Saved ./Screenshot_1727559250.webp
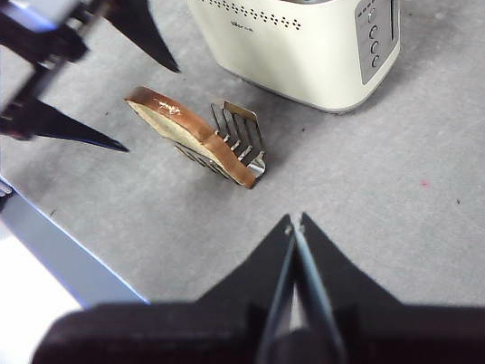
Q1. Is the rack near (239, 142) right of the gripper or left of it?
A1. Relative to my fingers, the rack near (239, 142) is on my left.

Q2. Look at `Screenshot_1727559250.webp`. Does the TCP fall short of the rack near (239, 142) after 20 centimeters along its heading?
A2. Yes

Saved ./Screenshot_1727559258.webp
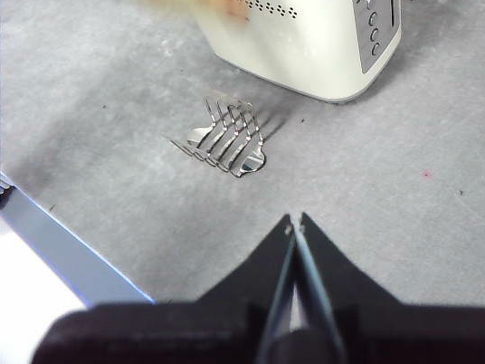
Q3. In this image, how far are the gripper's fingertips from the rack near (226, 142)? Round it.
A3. Right now, the rack near (226, 142) is 39 centimeters from the gripper tips.

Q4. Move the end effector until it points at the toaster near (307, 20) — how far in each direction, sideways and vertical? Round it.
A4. Pointing the fingers straight at the toaster near (307, 20) calls for a shift of 1 centimeter to the right and 4 centimeters up.

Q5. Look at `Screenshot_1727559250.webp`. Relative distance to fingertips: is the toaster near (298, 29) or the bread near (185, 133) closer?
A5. Given the toaster near (298, 29) and the bread near (185, 133), the closer one to the gripper is the bread.

